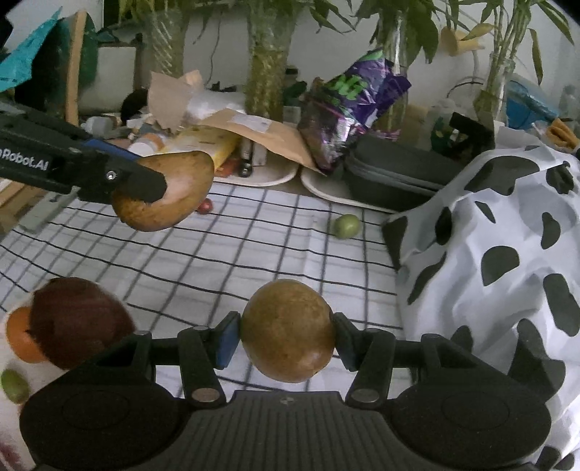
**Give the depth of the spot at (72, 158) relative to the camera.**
roughly 3.2in

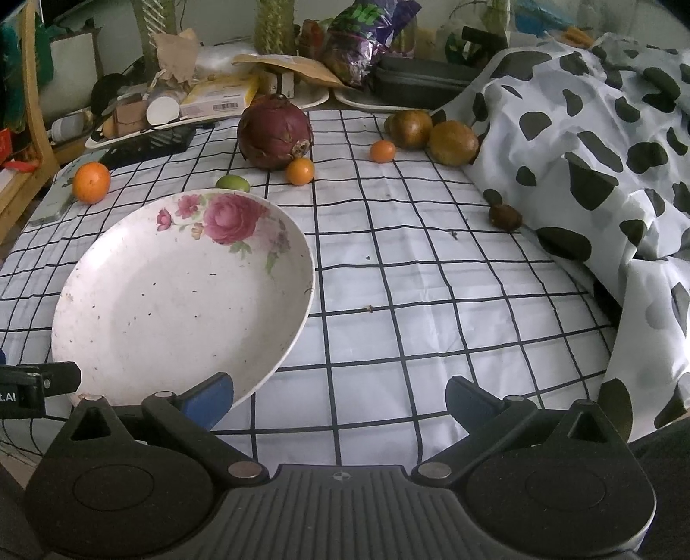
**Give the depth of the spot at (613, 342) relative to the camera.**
roughly 8.3in

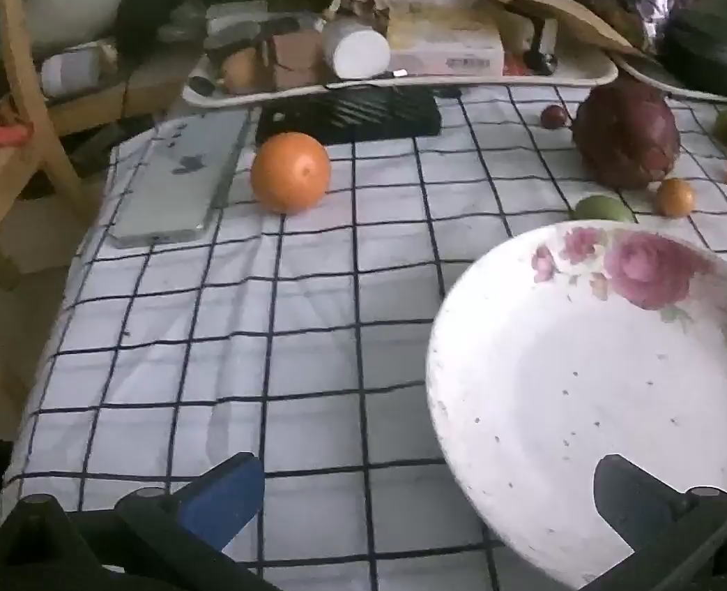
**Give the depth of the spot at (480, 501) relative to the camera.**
roughly 6.6in

